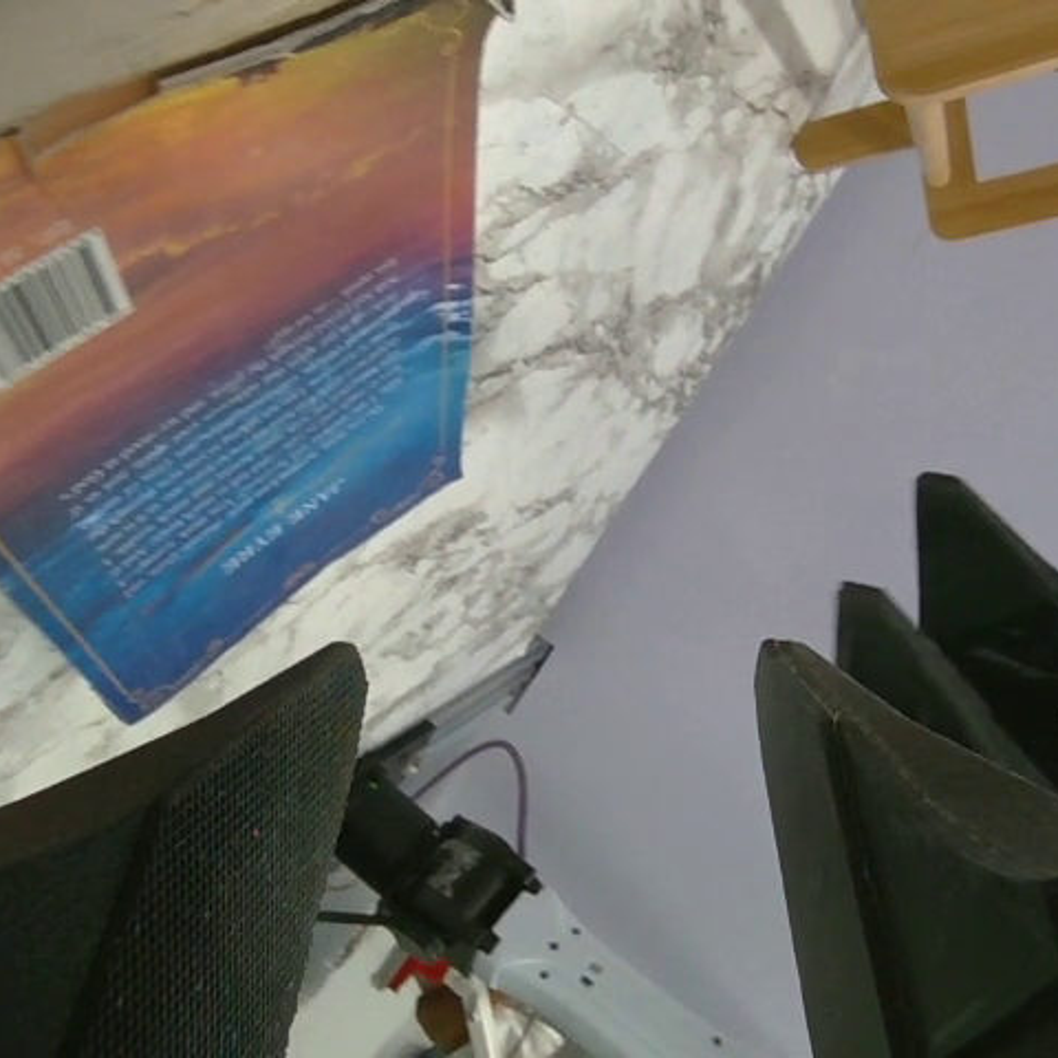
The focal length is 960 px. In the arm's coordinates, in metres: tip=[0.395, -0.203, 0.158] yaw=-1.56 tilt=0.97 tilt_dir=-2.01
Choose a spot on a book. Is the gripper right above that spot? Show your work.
Book: pixel (124, 320)
Spot straight below the gripper: (50, 275)
Gap right in the picture ≈ 0.005 m
Gap up in the picture ≈ -0.021 m
Picture right, in the arm's axes = (cos(yaw), sin(yaw)) = (cos(-1.56), sin(-1.56)) = (0.011, -1.000)
Picture up, in the arm's axes = (-sin(yaw), cos(yaw)) = (1.000, 0.011)
Move = gap right × picture right + gap up × picture up = 0.005 × (0.011, -1.000) + (-0.021) × (1.000, 0.011) = (-0.021, -0.005) m
New position = tip + move = (0.395, -0.203) + (-0.021, -0.005) = (0.374, -0.208) m
Length of the move = √((-0.021)² + (-0.005)²) = 0.022 m
Lined up (within 0.02 m)? 0.022 ≥ 0.02, so no
